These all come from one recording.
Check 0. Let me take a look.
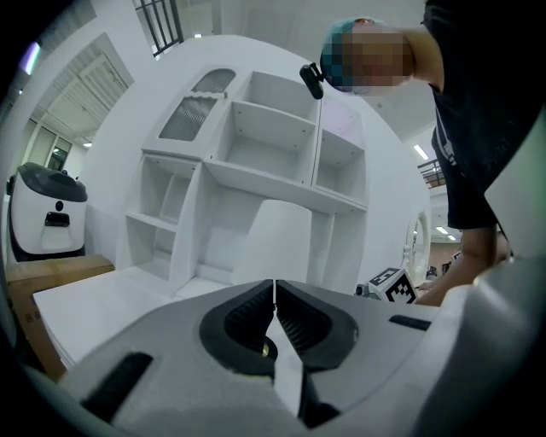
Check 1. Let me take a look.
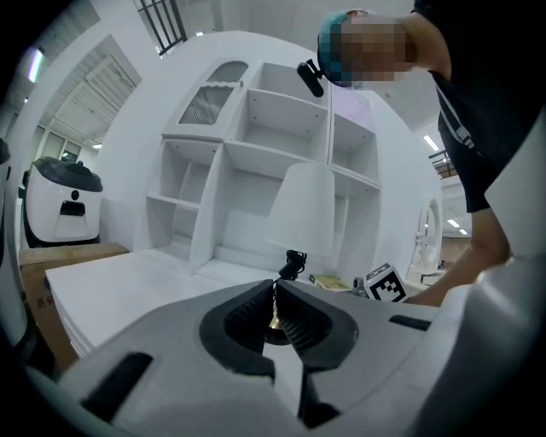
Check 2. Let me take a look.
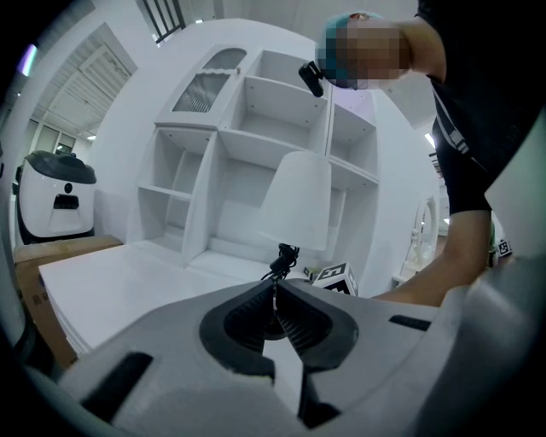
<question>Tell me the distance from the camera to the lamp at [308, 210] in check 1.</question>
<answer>222 millimetres</answer>
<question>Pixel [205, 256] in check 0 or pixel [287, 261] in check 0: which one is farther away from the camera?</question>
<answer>Pixel [205, 256] in check 0</answer>
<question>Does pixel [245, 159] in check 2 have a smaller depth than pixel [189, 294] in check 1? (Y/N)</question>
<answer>N</answer>
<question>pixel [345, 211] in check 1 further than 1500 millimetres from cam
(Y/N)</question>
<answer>N</answer>
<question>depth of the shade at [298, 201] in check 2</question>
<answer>210 millimetres</answer>
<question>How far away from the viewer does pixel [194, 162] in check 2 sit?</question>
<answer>587 millimetres</answer>
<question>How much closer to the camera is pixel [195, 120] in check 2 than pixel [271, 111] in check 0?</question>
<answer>111 millimetres</answer>
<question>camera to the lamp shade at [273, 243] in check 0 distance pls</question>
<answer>210 millimetres</answer>
